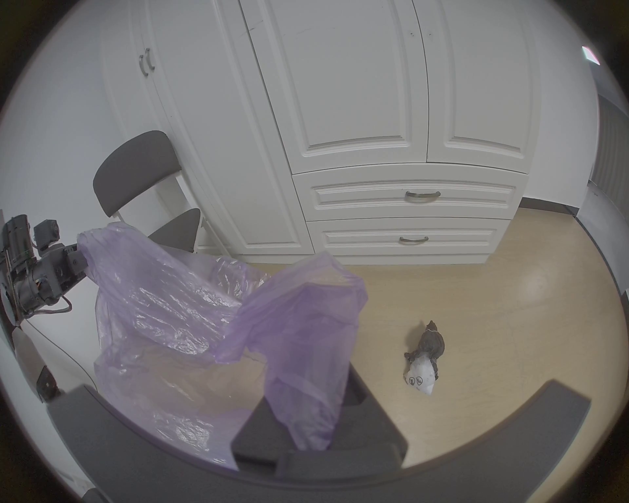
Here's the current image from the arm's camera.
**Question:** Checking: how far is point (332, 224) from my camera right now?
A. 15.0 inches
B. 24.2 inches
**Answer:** B

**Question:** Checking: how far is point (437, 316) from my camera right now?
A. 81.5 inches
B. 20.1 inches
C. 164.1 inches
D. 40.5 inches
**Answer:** B

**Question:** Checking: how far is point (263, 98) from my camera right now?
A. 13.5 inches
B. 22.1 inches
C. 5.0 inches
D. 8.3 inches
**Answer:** A

